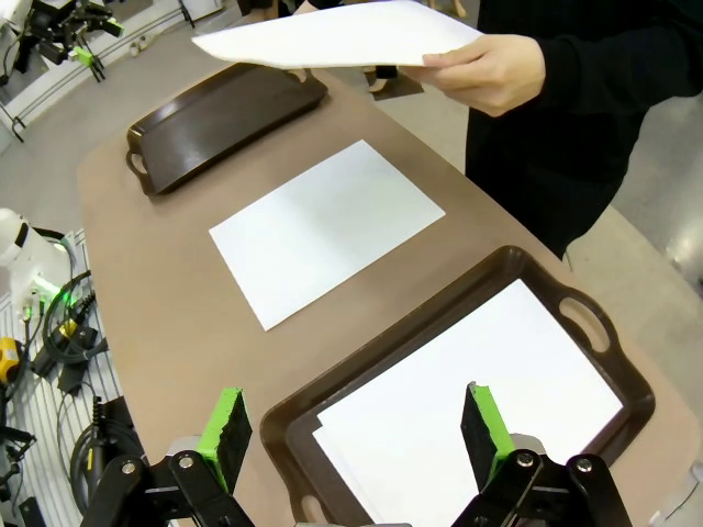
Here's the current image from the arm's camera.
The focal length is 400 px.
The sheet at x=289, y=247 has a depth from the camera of 558 millimeters.
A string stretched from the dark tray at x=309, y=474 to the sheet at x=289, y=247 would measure 308 millimeters.
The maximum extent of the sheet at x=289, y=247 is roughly 293 millimeters.
